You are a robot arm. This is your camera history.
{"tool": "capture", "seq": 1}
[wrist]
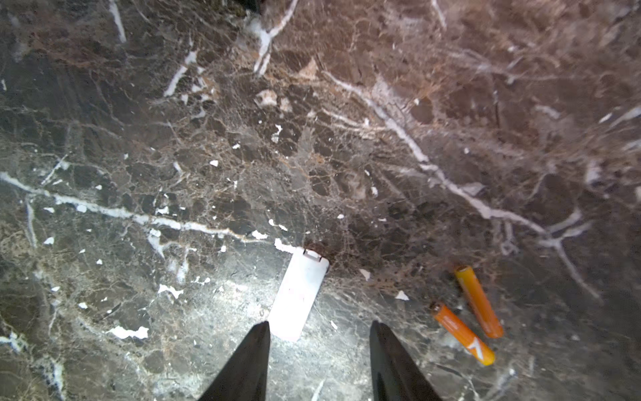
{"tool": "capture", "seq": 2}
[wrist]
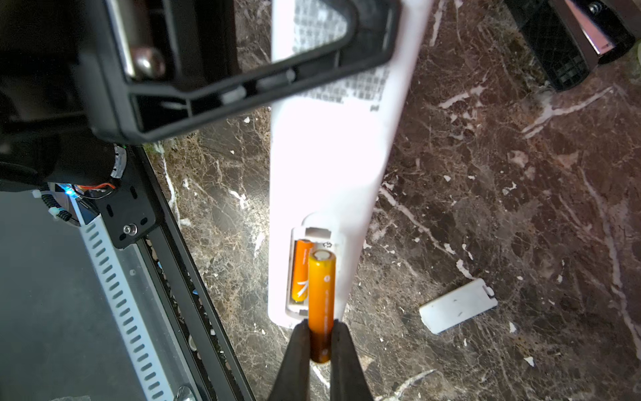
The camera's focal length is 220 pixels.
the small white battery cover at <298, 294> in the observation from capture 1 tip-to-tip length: 6 centimetres.
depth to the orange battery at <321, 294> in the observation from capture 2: 8 centimetres.
